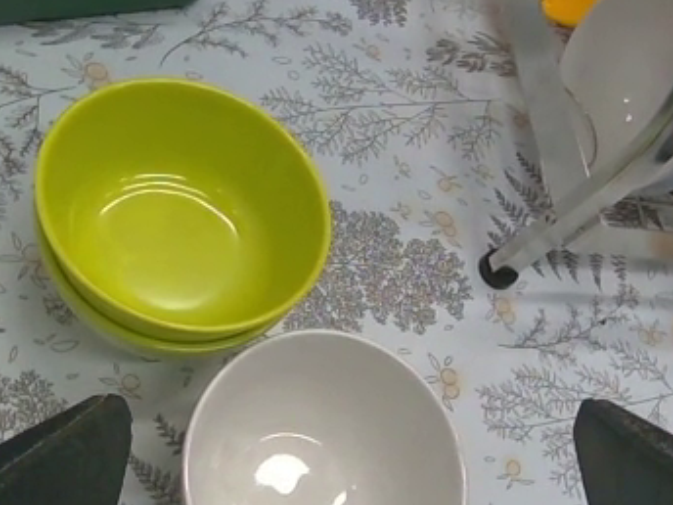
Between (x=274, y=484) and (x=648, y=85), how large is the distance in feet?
0.96

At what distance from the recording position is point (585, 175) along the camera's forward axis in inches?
15.58

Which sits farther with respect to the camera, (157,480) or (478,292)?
(478,292)

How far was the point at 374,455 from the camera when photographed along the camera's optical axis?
1.135 feet

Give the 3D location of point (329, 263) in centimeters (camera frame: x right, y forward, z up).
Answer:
(-0.3, 40.2, -0.6)

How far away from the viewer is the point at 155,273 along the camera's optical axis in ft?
1.07

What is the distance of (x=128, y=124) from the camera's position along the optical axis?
318mm

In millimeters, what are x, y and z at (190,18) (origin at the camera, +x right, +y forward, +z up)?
(-80, 438, 128)

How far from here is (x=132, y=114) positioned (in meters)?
0.32

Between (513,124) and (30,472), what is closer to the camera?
(30,472)

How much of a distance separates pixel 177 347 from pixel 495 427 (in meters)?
0.19

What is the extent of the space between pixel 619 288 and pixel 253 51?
26.4 centimetres

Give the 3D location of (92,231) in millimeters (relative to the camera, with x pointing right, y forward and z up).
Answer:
(-99, 316, 8)

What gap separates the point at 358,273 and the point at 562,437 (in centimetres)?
14.4

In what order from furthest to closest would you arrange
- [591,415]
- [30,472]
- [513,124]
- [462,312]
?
[513,124] → [462,312] → [591,415] → [30,472]

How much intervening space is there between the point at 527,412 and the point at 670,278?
163 mm

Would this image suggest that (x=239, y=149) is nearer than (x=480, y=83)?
Yes

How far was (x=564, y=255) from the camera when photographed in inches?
18.52

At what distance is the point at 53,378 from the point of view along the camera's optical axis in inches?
12.72

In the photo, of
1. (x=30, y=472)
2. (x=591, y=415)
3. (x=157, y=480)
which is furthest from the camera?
(x=157, y=480)

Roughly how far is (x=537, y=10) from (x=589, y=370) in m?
0.21

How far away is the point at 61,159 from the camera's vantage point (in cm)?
29.4

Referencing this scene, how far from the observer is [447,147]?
472mm
